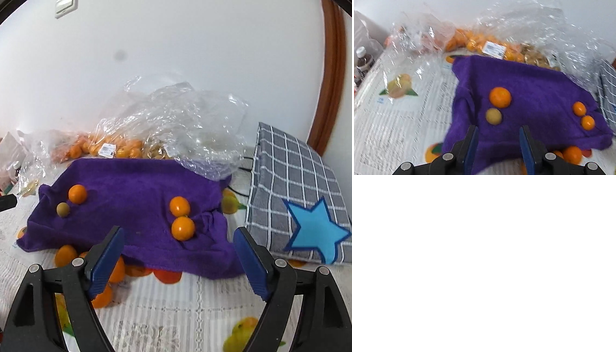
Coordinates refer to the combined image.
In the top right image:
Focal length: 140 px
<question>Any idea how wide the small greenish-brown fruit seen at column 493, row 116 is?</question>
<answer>About 2.7 cm.</answer>
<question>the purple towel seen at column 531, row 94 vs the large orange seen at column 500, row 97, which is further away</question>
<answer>The purple towel.</answer>
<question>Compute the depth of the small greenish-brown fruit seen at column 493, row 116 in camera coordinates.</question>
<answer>About 23.2 cm.</answer>
